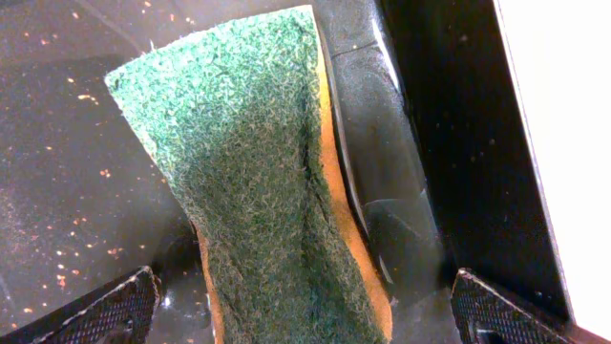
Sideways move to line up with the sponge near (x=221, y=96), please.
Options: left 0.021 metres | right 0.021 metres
left 0.021 metres

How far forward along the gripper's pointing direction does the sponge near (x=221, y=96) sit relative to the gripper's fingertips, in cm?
1.1 centimetres

